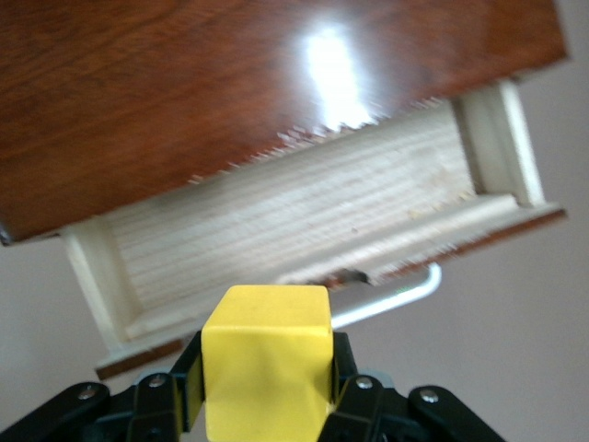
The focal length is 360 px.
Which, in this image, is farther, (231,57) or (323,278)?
(323,278)

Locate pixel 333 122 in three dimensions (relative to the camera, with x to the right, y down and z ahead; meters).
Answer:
(0.021, -0.057, 0.206)

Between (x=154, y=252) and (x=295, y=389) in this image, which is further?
(x=154, y=252)

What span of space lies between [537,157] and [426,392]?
0.436 meters

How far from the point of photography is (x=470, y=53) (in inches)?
8.23

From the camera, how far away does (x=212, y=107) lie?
201 mm

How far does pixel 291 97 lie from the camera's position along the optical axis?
0.667 ft

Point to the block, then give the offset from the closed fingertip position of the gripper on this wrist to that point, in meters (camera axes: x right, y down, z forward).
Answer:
(267, 359), offset (0.000, -0.008, -0.030)

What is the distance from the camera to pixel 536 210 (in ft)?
0.825

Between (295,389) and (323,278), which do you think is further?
(323,278)

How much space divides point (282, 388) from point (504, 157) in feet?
0.786

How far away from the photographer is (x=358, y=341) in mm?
429

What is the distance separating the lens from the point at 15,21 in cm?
19.1

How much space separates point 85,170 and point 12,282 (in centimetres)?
29.1

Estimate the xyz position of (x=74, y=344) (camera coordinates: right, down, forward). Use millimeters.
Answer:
(-252, 139, 400)

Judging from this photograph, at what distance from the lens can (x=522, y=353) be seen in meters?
0.448

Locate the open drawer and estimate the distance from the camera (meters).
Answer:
(304, 217), 0.298 meters

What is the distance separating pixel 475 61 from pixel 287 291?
0.174 metres

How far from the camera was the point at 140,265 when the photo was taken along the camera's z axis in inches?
11.45
